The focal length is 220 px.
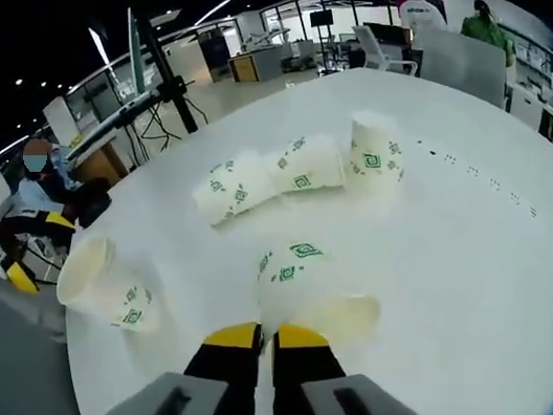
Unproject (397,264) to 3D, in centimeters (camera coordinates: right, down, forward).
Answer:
(10.8, 5.0, 16.9)

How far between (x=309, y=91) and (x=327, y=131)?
29.5cm

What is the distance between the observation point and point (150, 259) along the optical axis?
235 millimetres

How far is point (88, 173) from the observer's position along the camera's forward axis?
1137mm

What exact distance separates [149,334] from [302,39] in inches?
217.89

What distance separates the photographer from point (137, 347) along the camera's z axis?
0.150 meters

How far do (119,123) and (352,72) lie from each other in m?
0.825

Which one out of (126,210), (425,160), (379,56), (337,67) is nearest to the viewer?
(425,160)

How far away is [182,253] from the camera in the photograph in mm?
232

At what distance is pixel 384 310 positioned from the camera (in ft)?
0.473

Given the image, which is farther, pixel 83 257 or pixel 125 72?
pixel 125 72

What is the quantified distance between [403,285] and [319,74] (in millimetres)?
4441

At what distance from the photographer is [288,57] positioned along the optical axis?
3.992 meters

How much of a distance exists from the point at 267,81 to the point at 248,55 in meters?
0.690

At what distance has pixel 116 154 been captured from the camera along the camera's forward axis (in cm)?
152.6

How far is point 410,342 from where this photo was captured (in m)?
0.119

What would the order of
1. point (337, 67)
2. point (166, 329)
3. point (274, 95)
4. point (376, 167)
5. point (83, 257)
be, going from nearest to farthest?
point (83, 257) → point (166, 329) → point (376, 167) → point (274, 95) → point (337, 67)

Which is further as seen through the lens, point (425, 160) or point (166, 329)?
point (425, 160)

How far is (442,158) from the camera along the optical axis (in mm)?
258

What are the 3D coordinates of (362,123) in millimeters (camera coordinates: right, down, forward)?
(86, -83, 193)

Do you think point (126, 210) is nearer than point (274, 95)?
Yes

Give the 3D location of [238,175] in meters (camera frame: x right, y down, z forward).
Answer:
(-0.039, -0.033, 0.220)

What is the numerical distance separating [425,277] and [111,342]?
1.057 ft
